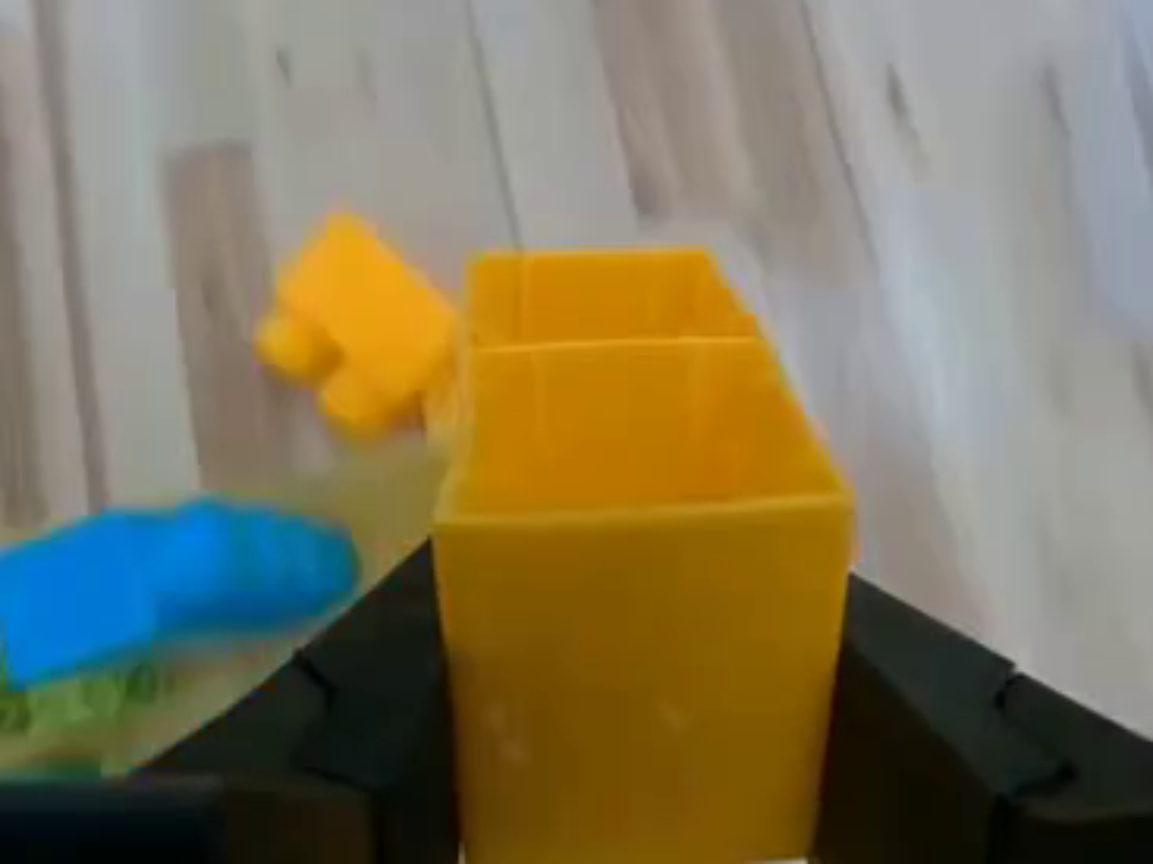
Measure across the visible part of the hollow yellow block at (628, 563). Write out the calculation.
Real size: about 3.1 cm
Endpoints: (438, 563), (846, 563)
Size in the image = 846 - 438 = 408 px
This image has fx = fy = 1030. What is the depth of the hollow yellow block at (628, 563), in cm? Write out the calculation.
Distance from the camera = focal length * real size / size in the image = 1030 * 3.1 / 408 = 7.8 cm
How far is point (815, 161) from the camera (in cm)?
37.6
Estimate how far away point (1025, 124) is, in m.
0.37
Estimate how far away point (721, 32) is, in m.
0.39
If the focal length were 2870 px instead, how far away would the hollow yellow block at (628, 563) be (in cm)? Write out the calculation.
Distance from the camera = focal length * real size / size in the image = 2870 * 3.1 / 408 = 21.8 cm
